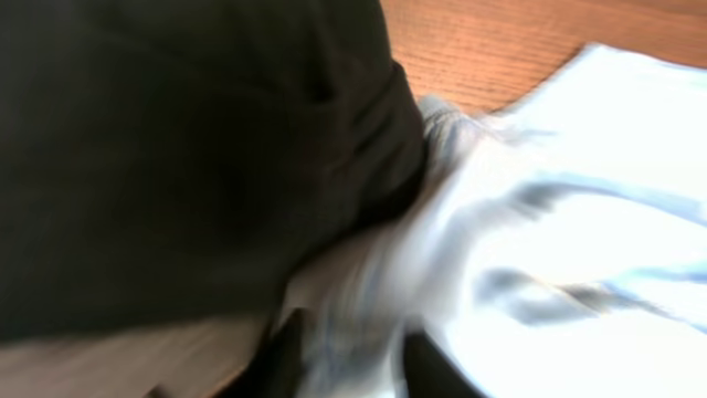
Question: How far off is point 672,231 from whoever took this picture? A rough figure will do. Say it as you would aloud.
Answer: Twenty-five centimetres

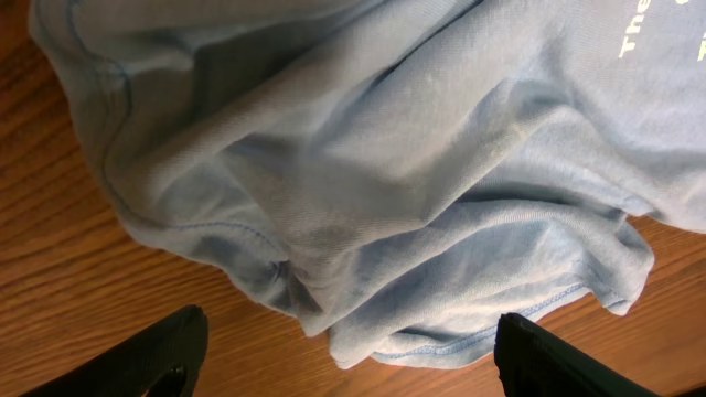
Question: How far off is point 177,129 from whoever took this picture? A rough figure will do. Say it as you would aloud.
Answer: Twelve centimetres

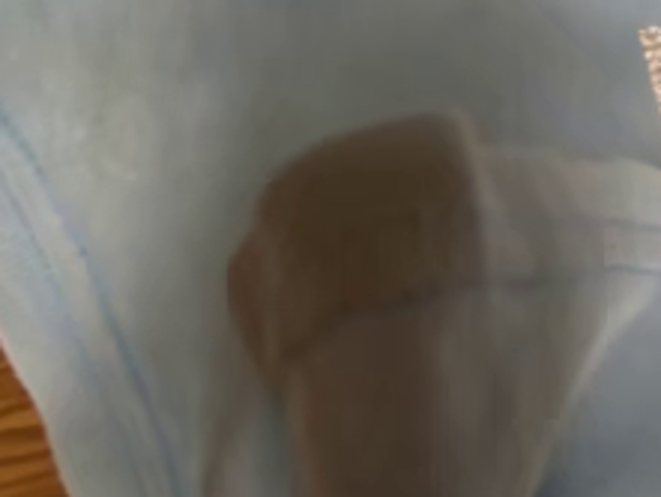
Question: How far off is point 420,100 from whoever took this picture? A rough figure will do. Say it as you would aloud.
Answer: Seventeen centimetres

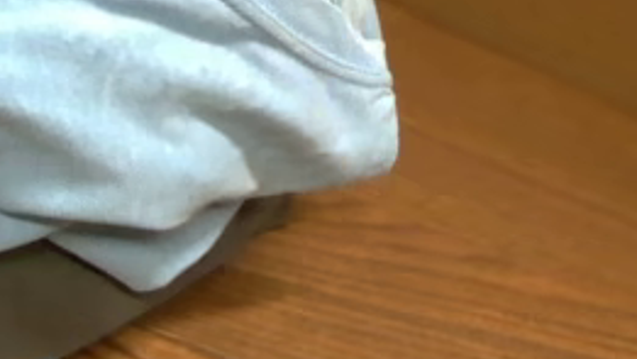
Question: How far off is point 569,213 from whoever took this picture? A rough figure will do. Say it as you would aloud.
Answer: Forty-six centimetres

